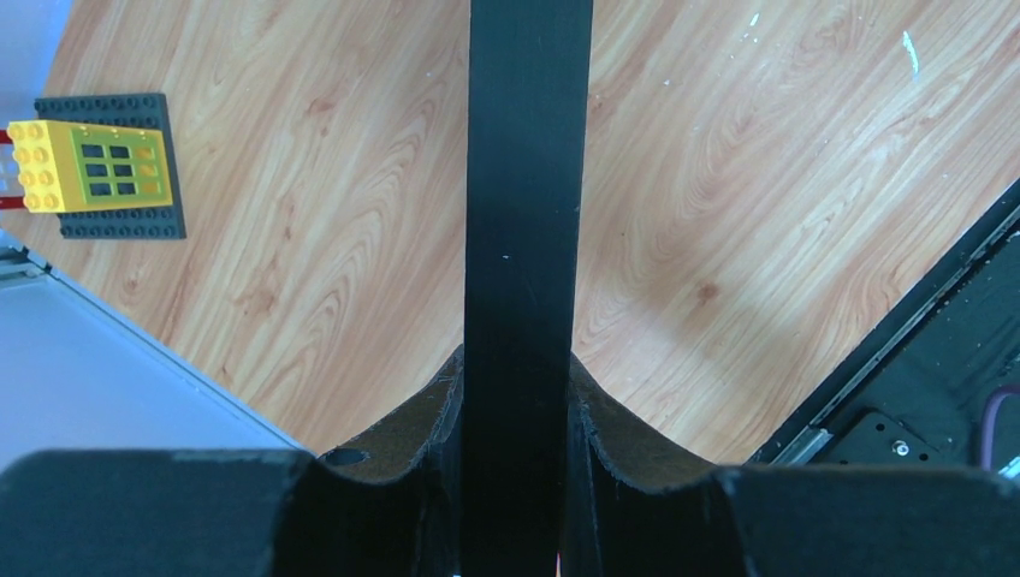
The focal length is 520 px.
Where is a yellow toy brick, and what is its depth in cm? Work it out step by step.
Position in the image: (94, 167)
Edge pixels: (90, 125), (90, 210)
Size in the image = 210 - 125 = 85 px
Real size ≈ 6.4 cm
Depth = focal length * real size / size in the image = 520 * 6.4 / 85 = 39.2 cm
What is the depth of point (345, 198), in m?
0.445
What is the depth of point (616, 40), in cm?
38.1
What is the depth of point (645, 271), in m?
0.414
